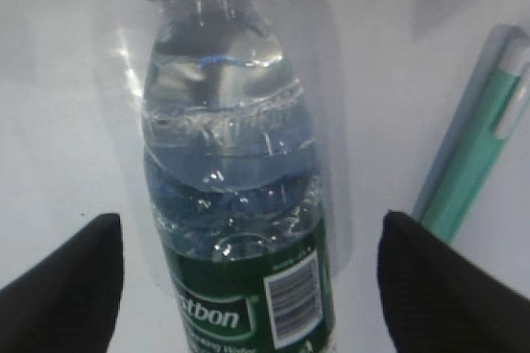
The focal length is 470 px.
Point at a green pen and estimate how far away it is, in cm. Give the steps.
Pixel: (513, 82)
Endpoints: (466, 128), (502, 148)
Apparent size = sqrt((502 - 466)^2 + (148 - 128)^2) = 41 px
Physical size ≈ 1.5 cm
Distance from the camera = focal length * physical size / apparent size = 470 * 1.5 / 41 = 17.2 cm
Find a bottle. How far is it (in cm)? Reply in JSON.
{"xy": [233, 172], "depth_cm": 14.9}
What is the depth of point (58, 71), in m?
0.17
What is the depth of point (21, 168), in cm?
18.6
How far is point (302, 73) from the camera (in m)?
0.18
